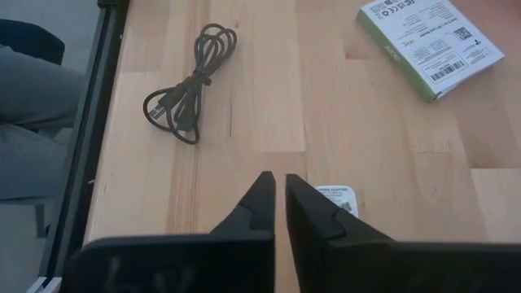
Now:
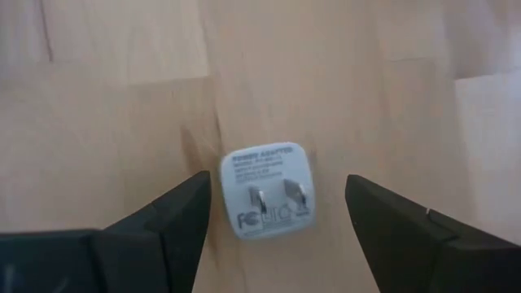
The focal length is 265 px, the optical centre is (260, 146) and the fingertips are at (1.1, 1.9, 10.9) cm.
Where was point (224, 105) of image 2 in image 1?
[311, 167]
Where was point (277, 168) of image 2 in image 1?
[338, 198]
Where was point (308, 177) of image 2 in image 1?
[355, 205]
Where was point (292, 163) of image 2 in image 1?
[346, 196]
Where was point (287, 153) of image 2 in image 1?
[345, 191]
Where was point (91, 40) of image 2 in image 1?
[249, 128]
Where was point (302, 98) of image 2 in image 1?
[357, 168]
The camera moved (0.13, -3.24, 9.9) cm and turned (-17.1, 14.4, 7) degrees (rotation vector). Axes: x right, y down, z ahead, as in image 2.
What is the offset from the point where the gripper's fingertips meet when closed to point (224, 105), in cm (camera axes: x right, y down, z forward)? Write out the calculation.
Same point in image 1: (311, 167)
Lens distortion: small
With the camera's turn undone = (311, 167) rotated by (17.1, -14.4, -7) degrees = (241, 85)
Parallax in y = 85 - 105 = -20 px
Pixels from centre = 85 - 146 = -61 px
Depth = (focal length * move down - pixels from centre * move ahead) / parallax = (265 * (-3.24) - (-61) * 9.9) / (-20) = (-858.6 - (-603.9)) / (-20) = -254.7 / (-20) = 12.7 cm
Right of the camera = (x - centre x) * depth / focal length = (224 - 260) * 12.7 / 265 = -1.7 cm
Down from the camera = (y - centre y) * depth / focal length = (105 - 146) * 12.7 / 265 = -2.0 cm
Offset = (right, down, depth) - fingertips = (-1.7, -2.0, 12.7) - (1.1, 1.9, 10.9) = (-2.8, -3.9, 1.8) cm
If I closed now, would that point be between the fingertips? no
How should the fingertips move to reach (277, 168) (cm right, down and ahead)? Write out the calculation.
Same point in image 1: (338, 198)
Lens distortion: small
With the camera's turn undone = (338, 198) rotated by (17.1, -14.4, -7) degrees = (269, 112)
Parallax in y = 112 - 168 = -56 px
Pixels from centre = 112 - 146 = -34 px
Depth = (focal length * move down - pixels from centre * move ahead) / parallax = (265 * (-3.24) - (-34) * 9.9) / (-56) = (-858.6 - (-336.6)) / (-56) = -522 / (-56) = 9.3 cm
Right of the camera = (x - centre x) * depth / focal length = (277 - 260) * 9.3 / 265 = 0.6 cm
Down from the camera = (y - centre y) * depth / focal length = (168 - 146) * 9.3 / 265 = 0.8 cm
Offset = (right, down, depth) - fingertips = (0.6, 0.8, 9.3) - (1.1, 1.9, 10.9) = (-0.5, -1.1, -1.6) cm
If I closed now, would that point be between the fingertips? maybe
